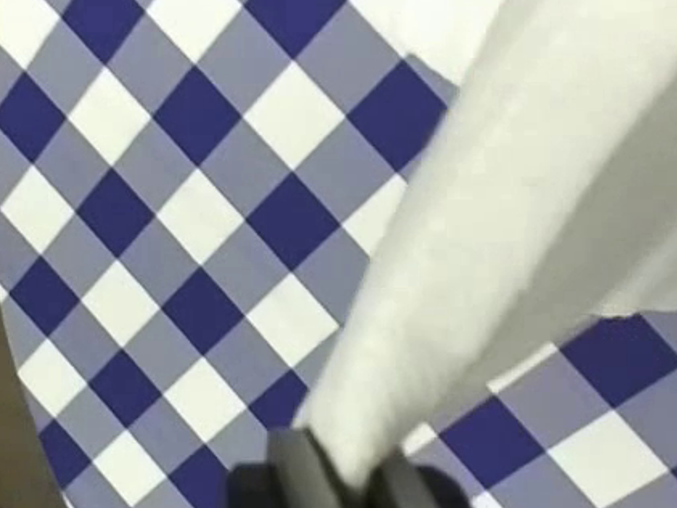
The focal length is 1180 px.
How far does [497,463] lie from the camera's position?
675 mm

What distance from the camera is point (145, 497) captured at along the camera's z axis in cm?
79.1

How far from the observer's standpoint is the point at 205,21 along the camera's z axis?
0.667 m

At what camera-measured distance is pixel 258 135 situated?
674 millimetres

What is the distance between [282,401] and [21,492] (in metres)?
1.311

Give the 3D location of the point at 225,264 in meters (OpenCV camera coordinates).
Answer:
(-0.067, 0.006, 0.708)

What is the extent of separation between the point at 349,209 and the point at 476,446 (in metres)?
0.150

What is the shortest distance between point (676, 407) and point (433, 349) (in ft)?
1.633

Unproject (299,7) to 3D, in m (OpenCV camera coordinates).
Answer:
(-0.023, -0.129, 0.643)

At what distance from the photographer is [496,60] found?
0.502 ft

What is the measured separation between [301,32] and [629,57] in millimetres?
513

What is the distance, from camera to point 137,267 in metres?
0.734

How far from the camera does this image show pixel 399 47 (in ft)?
2.064

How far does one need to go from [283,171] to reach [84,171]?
137 mm

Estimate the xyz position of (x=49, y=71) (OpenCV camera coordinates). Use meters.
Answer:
(-0.176, -0.112, 0.717)

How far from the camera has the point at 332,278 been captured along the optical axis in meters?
0.683

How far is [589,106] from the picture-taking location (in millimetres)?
148
